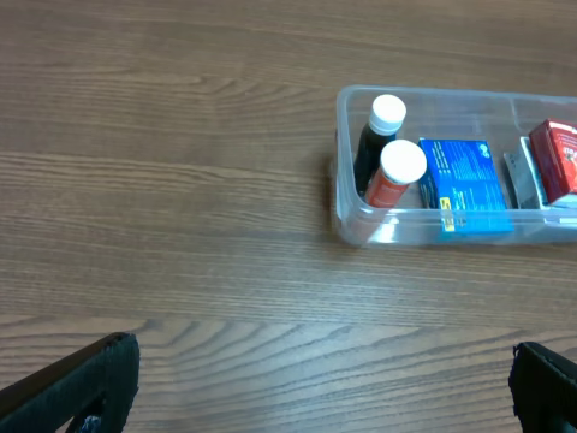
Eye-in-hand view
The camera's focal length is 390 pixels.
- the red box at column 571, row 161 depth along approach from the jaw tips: 29.9 cm.
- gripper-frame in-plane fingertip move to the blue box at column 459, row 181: 14.1 cm right, 7.2 cm down.
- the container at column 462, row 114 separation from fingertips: 36.2 cm.
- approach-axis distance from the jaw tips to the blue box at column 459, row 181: 31.0 cm.
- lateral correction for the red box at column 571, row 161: Right.
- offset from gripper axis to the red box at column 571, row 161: 24.5 cm right, 4.7 cm down.
